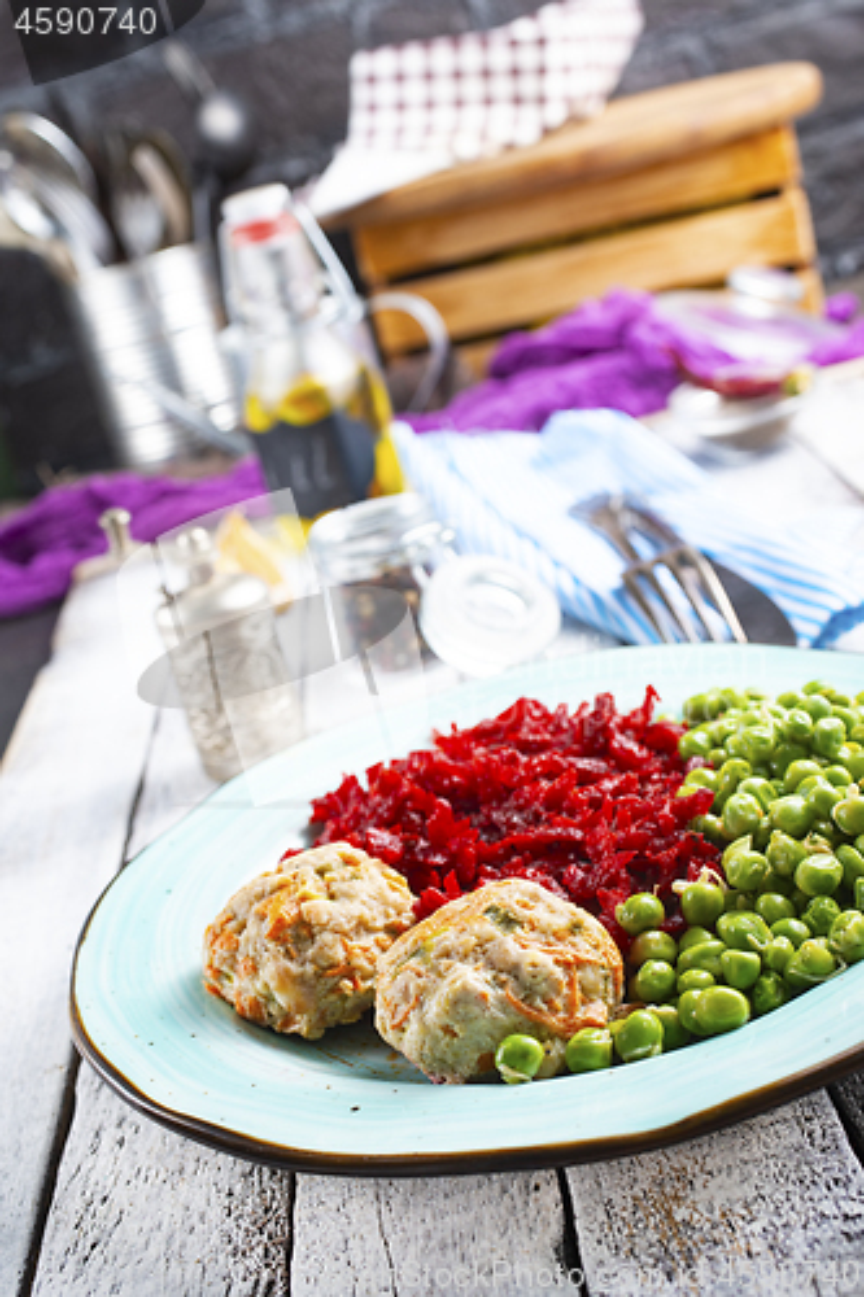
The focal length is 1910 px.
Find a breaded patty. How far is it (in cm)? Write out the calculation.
Position in the image: (496, 979)
Endpoints: (377, 1015), (616, 945)
Size in pixels = √((616 - 377)² + (1015 - 945)²) = 249 px
Actual size ≈ 6.5 cm
Depth = focal length · actual size / size in pixels = 1910 · 6.5 / 249 = 49.9 cm
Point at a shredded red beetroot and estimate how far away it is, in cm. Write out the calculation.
Position in the image: (533, 808)
Endpoints: (315, 813), (709, 802)
Size in pixels = √((709 - 315)² + (813 - 802)²) = 394 px
Actual size ≈ 11.8 cm
Depth = focal length · actual size / size in pixels = 1910 · 11.8 / 394 = 57.2 cm
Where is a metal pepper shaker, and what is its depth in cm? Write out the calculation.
Position in the image: (227, 662)
Endpoints: (193, 527), (252, 763)
Size in pixels = √((252 - 193)² + (763 - 527)²) = 243 px
Actual size ≈ 8.4 cm
Depth = focal length · actual size / size in pixels = 1910 · 8.4 / 243 = 66.0 cm
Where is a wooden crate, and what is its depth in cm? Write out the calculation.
Position in the image: (600, 208)
Endpoints: (367, 281), (797, 151)
Size in pixels = √((797 - 367)² + (281 - 151)²) = 449 px
Actual size ≈ 26.6 cm
Depth = focal length · actual size / size in pixels = 1910 · 26.6 / 449 = 113.2 cm
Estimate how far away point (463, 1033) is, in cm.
48.9
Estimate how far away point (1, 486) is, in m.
1.315
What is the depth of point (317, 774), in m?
0.611
